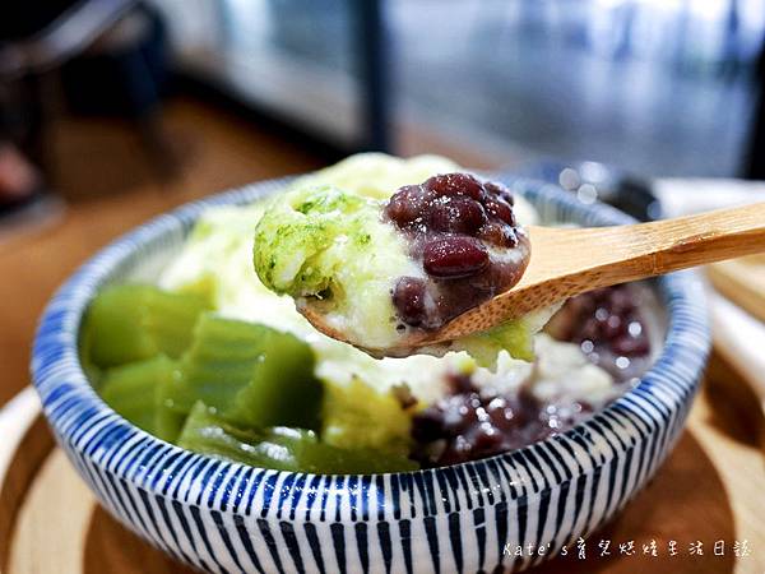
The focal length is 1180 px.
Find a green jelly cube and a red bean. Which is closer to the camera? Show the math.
Green jelly cube: pixel (279, 447), depth ≈ 22.2 cm
Red bean: pixel (454, 257), depth ≈ 19.7 cm
Comparison: 19.7 < 22.2
Closer: red bean
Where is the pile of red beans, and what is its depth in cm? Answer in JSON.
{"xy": [455, 246], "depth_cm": 19.9}
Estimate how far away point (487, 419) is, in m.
0.234
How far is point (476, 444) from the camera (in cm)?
22.7
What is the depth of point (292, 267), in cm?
20.3
